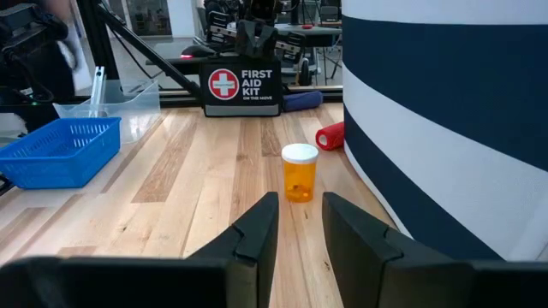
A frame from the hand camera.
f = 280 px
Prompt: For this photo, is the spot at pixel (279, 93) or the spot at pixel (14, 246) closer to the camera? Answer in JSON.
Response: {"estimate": "spot at pixel (14, 246)"}

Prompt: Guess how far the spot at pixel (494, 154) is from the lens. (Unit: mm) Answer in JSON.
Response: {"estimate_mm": 154}

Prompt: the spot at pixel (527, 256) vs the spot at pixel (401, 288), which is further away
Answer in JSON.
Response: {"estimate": "spot at pixel (527, 256)"}

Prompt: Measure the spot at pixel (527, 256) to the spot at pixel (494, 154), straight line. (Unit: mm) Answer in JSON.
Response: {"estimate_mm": 57}

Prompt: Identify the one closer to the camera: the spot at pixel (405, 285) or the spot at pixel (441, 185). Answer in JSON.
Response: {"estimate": "spot at pixel (405, 285)"}

